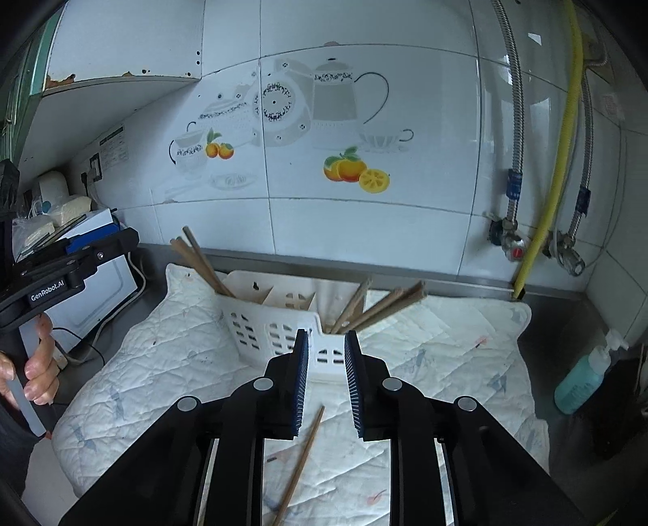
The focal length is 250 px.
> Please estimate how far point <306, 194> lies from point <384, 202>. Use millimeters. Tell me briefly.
distance from point <306, 194> to point <384, 202> is roughly 125 mm
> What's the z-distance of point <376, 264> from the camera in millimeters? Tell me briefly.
The picture puts point <376, 264> at a depth of 421 mm.
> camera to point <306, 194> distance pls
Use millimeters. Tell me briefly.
The z-distance from the camera to point <306, 194> is 389 mm.
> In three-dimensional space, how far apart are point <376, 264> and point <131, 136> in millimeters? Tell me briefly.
Point <376, 264> and point <131, 136> sit about 643 mm from each other.
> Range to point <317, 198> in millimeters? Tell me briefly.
In camera coordinates, point <317, 198> has a depth of 388 mm.
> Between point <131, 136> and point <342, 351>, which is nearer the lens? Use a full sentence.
Between point <342, 351> and point <131, 136>, the lens is nearest to point <342, 351>.
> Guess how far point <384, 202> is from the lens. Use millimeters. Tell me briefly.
The depth of point <384, 202> is 362 mm.
